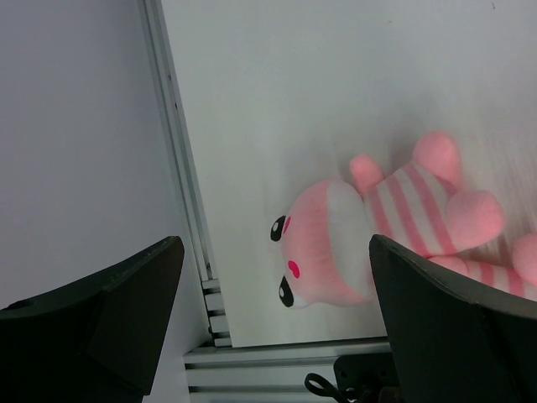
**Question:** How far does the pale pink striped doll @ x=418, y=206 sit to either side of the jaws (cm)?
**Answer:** right by 10.9

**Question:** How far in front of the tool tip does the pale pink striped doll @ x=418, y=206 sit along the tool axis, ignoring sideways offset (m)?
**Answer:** 0.078

